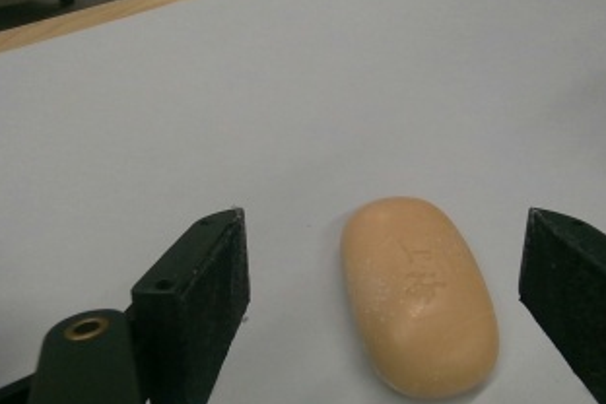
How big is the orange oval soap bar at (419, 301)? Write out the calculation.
Physical span ≈ 8.7 cm
Edge pixels: (385, 198), (451, 395)
Apparent span = √((451 − 385)² + (395 − 198)²) = 208 px
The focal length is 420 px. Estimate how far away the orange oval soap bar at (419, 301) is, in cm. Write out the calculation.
Depth = focal length × physical span ÷ apparent span = 420 × 8.7 ÷ 208 = 17.6 cm
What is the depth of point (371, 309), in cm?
16.5
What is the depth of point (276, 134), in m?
0.256
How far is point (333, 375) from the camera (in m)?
0.170
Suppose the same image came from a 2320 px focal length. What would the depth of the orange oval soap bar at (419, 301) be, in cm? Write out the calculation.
Depth = focal length × physical span ÷ apparent span = 2320 × 8.7 ÷ 208 = 97.0 cm
